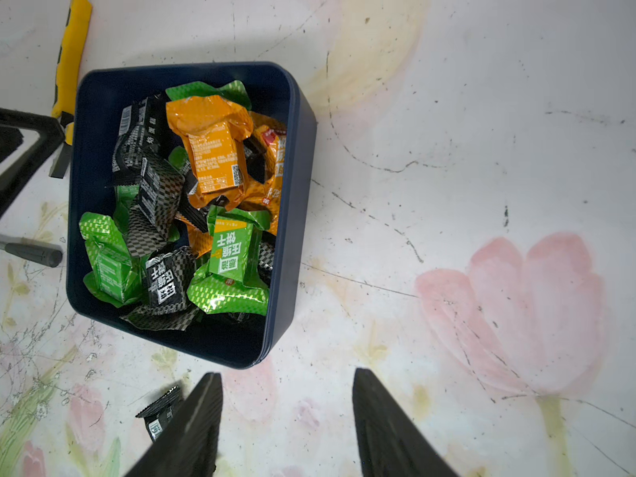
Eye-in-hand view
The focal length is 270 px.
three-part fingertip move to the cookies seen at (191, 207)	77 mm left, then 9 mm up, then 140 mm forward.
gripper advance to level with the storage box seen at (297, 231)	116 mm.
side offset from the jaws to the storage box seen at (297, 231)	8 mm right.
